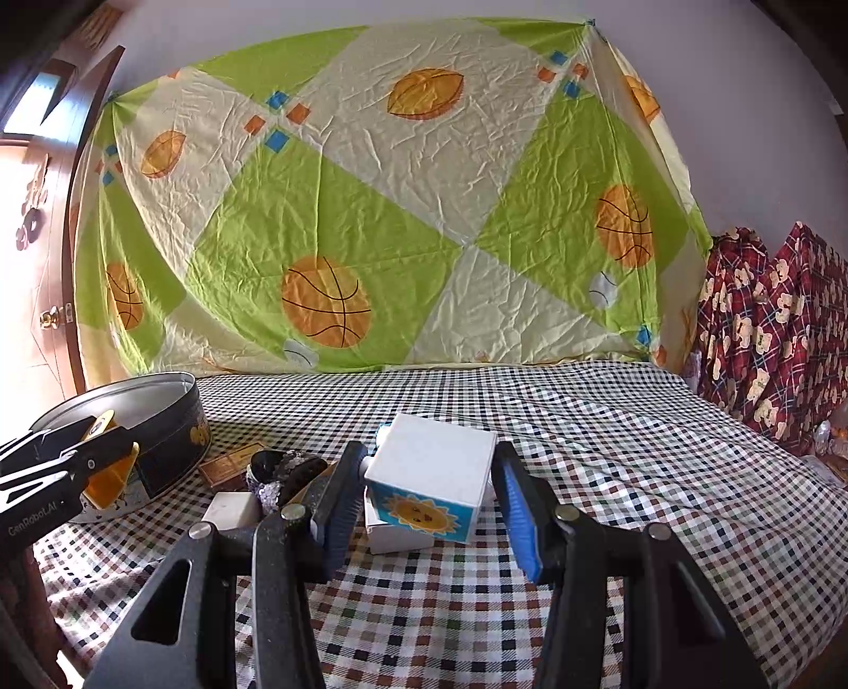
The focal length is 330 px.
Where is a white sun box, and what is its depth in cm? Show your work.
Pixel: (432, 477)
Opposite edges: (366, 469), (487, 487)
Apparent size = √((487 - 366)² + (487 - 469)²) = 122 px
Real size ≈ 3.8 cm
Depth = focal length × real size / apparent size = 330 × 3.8 / 122 = 10.3 cm
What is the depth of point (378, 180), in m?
0.462
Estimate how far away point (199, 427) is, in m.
0.273
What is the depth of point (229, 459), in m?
0.247
